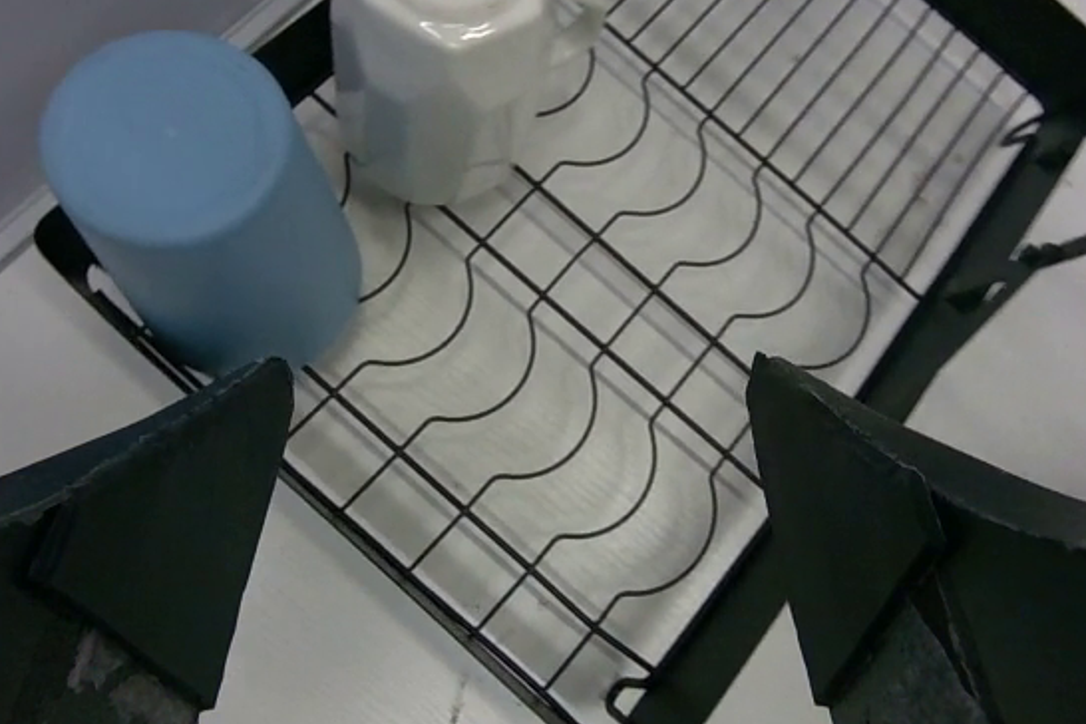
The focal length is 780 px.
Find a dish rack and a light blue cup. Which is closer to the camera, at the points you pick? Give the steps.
Dish rack: at (802, 156), depth ≈ 39.8 cm
Light blue cup: at (181, 166), depth ≈ 18.3 cm
Compare the depths: 18.3 < 39.8
Answer: light blue cup
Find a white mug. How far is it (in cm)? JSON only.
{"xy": [448, 30], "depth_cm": 23.5}
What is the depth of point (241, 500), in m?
0.133
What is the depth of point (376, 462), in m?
0.320
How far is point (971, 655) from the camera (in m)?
0.067
